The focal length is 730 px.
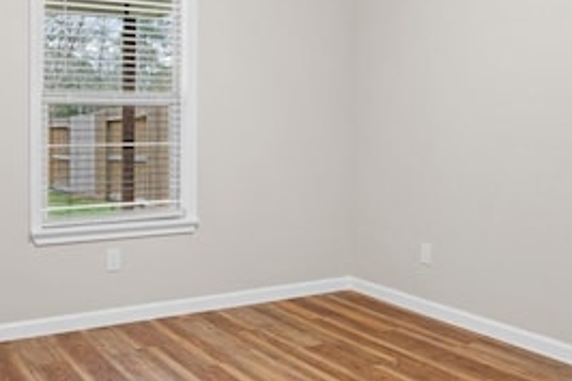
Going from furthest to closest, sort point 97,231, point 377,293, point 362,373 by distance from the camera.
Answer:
point 377,293
point 97,231
point 362,373

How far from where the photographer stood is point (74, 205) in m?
4.19

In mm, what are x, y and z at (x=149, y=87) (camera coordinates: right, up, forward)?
(-828, 630, 4384)

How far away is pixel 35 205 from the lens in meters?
4.00

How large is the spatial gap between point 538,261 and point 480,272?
0.41 metres

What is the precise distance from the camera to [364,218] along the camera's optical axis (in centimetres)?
507

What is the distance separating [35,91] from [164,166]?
0.92 m

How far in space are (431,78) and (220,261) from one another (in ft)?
5.66

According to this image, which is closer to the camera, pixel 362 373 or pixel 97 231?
pixel 362 373

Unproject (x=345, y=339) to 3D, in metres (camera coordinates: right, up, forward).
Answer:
(0.32, -0.79, 4.08)

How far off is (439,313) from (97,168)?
2.19 meters

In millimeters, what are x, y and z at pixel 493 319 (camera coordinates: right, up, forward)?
(1127, -689, 4111)

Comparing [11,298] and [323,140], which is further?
[323,140]

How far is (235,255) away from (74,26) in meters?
1.72

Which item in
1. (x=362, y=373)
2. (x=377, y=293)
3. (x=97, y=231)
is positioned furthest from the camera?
(x=377, y=293)

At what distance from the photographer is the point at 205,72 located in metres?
4.50

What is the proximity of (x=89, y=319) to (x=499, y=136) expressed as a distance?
250 cm

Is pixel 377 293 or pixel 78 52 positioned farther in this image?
pixel 377 293

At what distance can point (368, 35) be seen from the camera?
4.91 metres

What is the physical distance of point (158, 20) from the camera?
436 centimetres

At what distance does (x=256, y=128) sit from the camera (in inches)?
187

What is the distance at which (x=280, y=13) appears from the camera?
15.6 feet

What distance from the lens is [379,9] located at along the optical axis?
4.80 metres
